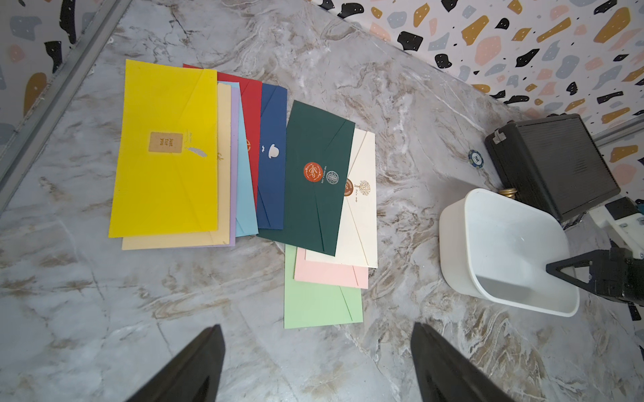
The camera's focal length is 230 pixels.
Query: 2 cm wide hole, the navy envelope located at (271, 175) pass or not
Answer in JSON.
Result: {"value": false}
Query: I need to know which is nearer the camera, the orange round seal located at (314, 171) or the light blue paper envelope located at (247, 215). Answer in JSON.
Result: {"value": "light blue paper envelope"}
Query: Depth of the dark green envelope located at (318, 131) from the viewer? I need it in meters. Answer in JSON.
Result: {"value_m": 0.368}
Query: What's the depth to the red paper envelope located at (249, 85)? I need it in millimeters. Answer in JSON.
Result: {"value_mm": 347}
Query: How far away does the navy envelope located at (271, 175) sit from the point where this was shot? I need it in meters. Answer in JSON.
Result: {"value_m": 0.321}
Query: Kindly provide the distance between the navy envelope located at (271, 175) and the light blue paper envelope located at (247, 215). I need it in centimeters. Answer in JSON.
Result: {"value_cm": 6.7}
